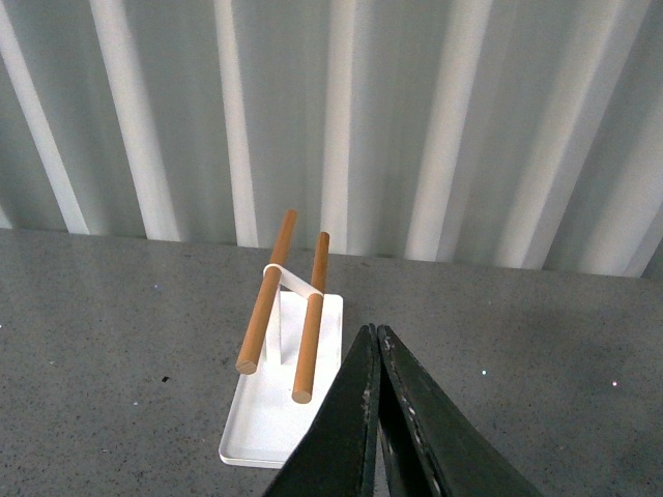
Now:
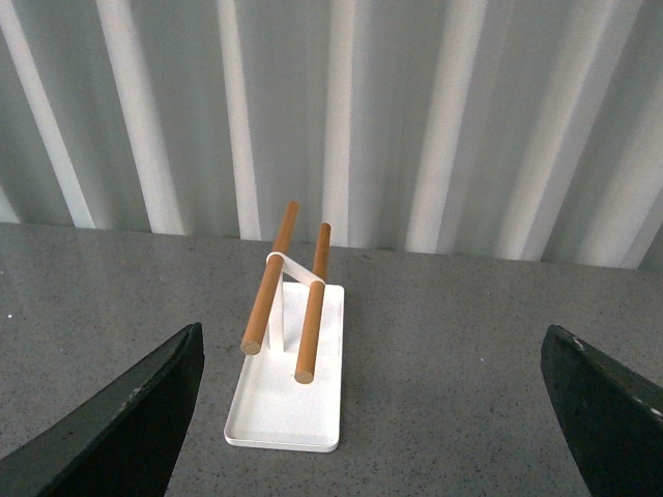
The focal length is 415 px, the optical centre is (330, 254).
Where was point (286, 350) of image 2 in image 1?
[283, 362]
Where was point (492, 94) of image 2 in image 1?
[494, 101]
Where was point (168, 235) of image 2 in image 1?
[163, 242]
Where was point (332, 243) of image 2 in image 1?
[330, 251]
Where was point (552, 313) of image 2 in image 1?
[554, 323]
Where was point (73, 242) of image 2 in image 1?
[66, 249]
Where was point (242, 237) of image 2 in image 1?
[239, 244]
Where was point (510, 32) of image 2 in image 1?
[513, 38]
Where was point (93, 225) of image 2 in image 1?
[87, 231]
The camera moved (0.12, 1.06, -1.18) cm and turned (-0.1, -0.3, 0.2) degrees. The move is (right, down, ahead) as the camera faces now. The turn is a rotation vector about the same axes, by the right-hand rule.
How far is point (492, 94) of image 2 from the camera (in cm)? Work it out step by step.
In image 1: (494, 101)
Lens distortion: small
Without the rotation = (494, 101) rotated by (0.1, 0.3, -0.2) degrees = (496, 99)
Parallax in y = 99 - 94 = 5 px, too small to triangulate
Estimated depth ≈ 56.2 cm
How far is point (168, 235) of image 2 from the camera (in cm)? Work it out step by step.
In image 1: (163, 242)
Lens distortion: small
Without the rotation = (163, 242) rotated by (0.1, 0.3, -0.2) degrees = (165, 242)
Parallax in y = 242 - 235 = 7 px, too small to triangulate
Estimated depth ≈ 70.4 cm
